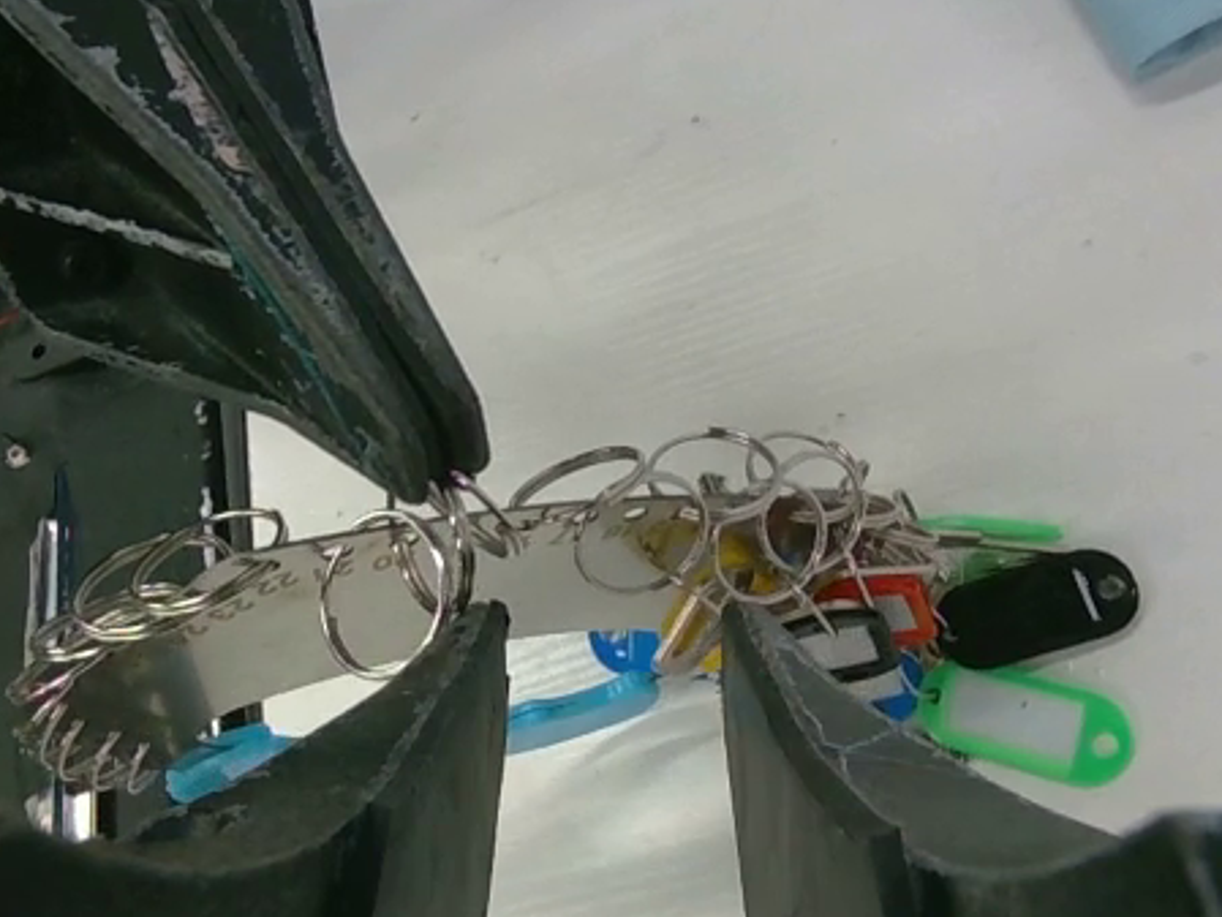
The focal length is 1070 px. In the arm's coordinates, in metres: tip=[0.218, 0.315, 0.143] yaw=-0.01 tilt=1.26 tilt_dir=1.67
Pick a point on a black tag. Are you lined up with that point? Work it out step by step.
Black tag: pixel (1060, 599)
Going straight down, the gripper lands at: (672, 663)
Error right in the image: about 0.071 m
Error up in the image: about 0.030 m
Image right, in the arm's axes = (cos(yaw), sin(yaw)) = (cos(-0.01), sin(-0.01)) = (1.000, -0.010)
Image up, in the arm's axes = (-sin(yaw), cos(yaw)) = (0.010, 1.000)
Move = error right * image right + error up * image up = 0.071 * (1.000, -0.010) + 0.030 * (0.010, 1.000) = (0.071, 0.029) m
Target = tip + move = (0.218, 0.315) + (0.071, 0.029) = (0.289, 0.344) m
Distance to move = sqrt(0.071^2 + 0.029^2) = 0.077 m
Lined up (within 0.02 m)? 0.077 >= 0.02, so no
